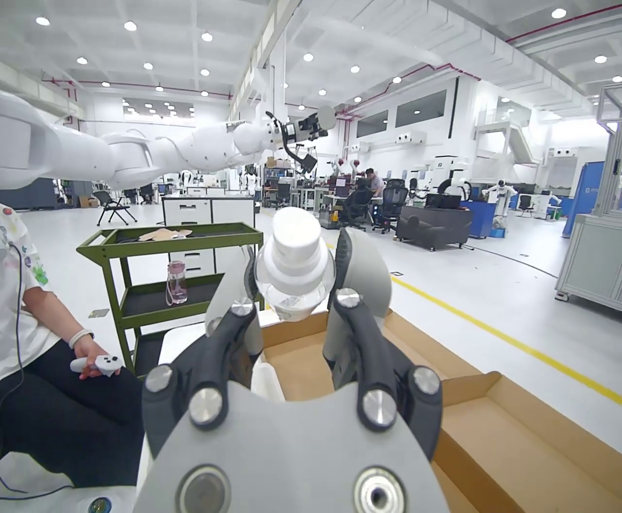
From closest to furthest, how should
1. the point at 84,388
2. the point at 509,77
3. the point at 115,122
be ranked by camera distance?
1. the point at 84,388
2. the point at 509,77
3. the point at 115,122

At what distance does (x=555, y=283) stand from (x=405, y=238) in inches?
76.58

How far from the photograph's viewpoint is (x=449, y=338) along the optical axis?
1551 mm

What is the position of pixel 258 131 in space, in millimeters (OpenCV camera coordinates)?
(-120, -304, 605)

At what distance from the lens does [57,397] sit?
524 mm

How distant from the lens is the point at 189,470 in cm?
4.5

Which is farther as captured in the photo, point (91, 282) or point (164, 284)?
point (91, 282)

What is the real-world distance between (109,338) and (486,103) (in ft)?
21.851

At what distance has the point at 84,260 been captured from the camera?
8.351 feet

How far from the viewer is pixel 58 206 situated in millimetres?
4686

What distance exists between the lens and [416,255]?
320.8 centimetres

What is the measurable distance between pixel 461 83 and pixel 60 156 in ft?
21.153

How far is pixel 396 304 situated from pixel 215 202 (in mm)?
1719

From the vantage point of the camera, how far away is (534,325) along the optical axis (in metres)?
1.672

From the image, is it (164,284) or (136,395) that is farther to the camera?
(164,284)

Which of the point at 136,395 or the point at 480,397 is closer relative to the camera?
the point at 480,397

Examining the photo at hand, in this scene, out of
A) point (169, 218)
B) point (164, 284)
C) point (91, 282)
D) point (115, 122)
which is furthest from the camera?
point (115, 122)

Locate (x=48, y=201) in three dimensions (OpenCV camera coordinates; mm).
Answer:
(-5389, -952, 4542)

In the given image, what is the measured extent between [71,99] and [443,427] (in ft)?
29.408

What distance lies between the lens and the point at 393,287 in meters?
2.290

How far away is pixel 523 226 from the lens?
4.930 metres

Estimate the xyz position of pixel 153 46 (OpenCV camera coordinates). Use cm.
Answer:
(-294.9, -392.9, 422.7)

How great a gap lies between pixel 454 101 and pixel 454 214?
3184 mm
